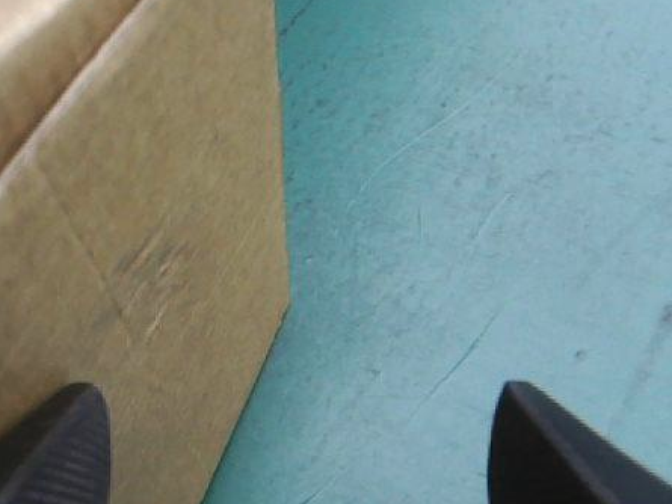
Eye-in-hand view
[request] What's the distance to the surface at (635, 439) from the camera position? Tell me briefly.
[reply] The camera is 26 cm from the surface at (635, 439).
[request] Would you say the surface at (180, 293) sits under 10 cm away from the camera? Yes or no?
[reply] No.
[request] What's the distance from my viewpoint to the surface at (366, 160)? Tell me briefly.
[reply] 30 cm.
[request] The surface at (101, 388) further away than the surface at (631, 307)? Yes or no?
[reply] No.
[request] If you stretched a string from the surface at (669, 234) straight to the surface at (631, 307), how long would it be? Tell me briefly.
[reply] 4 cm
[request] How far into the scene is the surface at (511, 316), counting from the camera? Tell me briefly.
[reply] Approximately 28 cm.
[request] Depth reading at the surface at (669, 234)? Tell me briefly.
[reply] It's 30 cm away.
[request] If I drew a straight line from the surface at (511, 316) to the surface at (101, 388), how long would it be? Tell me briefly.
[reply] Approximately 18 cm.
